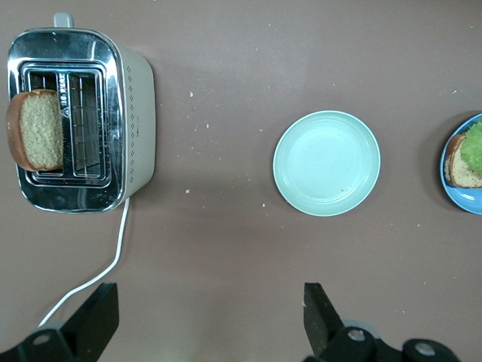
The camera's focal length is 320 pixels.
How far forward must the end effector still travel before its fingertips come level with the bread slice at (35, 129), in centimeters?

Estimated 23.5 centimeters.

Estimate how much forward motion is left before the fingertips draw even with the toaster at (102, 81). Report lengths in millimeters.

Close to 254 millimeters.

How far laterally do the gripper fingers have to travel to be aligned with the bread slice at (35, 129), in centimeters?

From here, 23.6 centimeters to the left.

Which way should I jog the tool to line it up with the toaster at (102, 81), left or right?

Hmm, left.

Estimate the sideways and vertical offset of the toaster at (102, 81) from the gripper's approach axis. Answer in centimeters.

Move the gripper 15.7 centimeters to the left and 15.5 centimeters up.

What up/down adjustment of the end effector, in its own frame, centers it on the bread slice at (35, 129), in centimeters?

It's 9.3 centimeters up.

